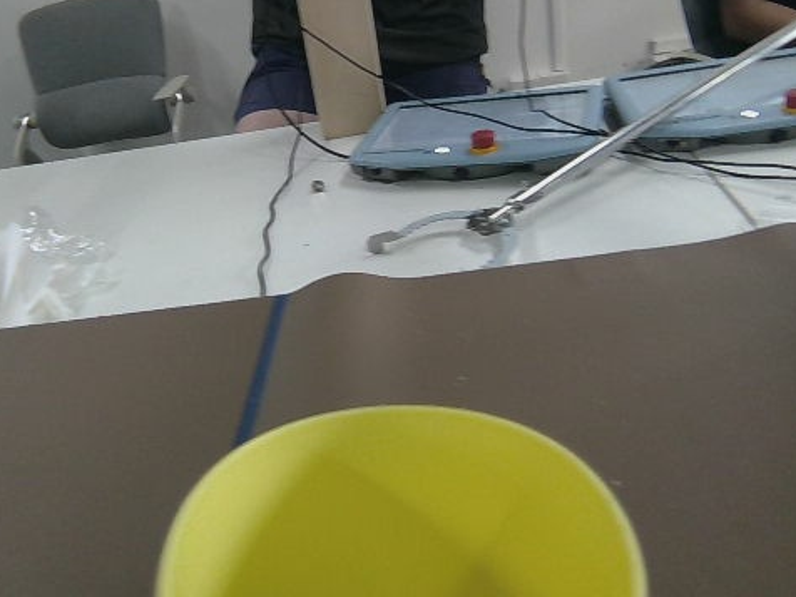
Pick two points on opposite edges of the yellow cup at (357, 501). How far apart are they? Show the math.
Physical size ≈ 7.0 cm
Edges: (186, 501), (616, 501)
Size in pixels = 616 − 186 = 430 px
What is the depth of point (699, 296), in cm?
46.4
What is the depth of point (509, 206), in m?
0.782
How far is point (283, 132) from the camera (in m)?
1.183
